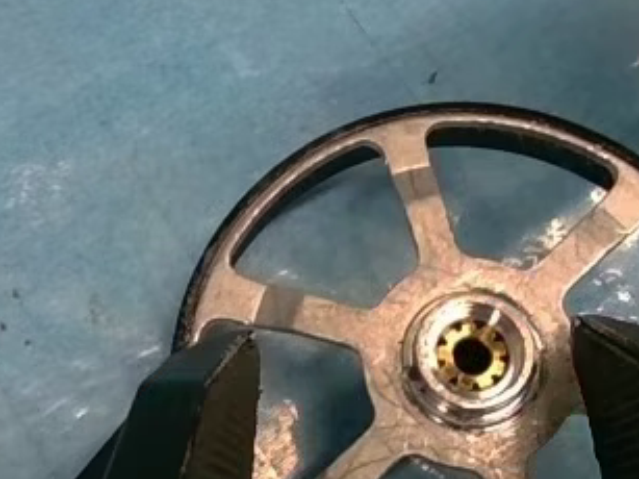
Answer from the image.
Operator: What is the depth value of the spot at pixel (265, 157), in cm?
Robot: 14.5 cm.
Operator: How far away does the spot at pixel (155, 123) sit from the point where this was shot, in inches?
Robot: 5.7 in.
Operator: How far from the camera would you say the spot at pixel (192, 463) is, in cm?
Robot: 7.5 cm.
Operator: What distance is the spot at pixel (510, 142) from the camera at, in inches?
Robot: 5.2 in.
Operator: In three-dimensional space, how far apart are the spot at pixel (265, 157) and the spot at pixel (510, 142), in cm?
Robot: 4.2 cm.
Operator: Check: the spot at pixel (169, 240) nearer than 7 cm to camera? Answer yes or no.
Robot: No.
